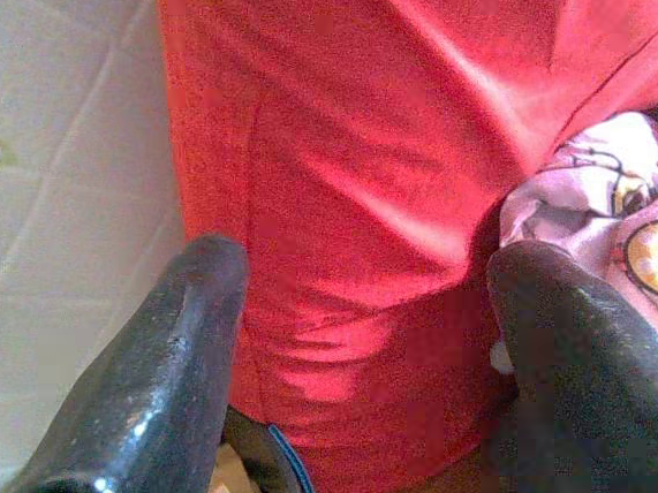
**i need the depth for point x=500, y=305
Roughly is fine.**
10 centimetres, roughly.

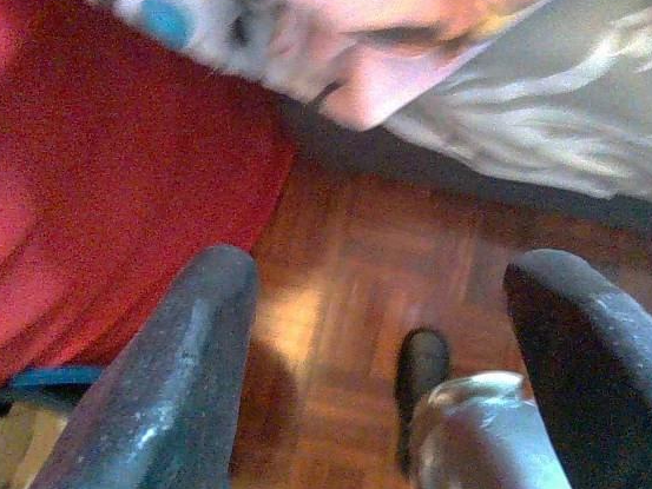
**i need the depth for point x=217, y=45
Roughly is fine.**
28 centimetres, roughly.

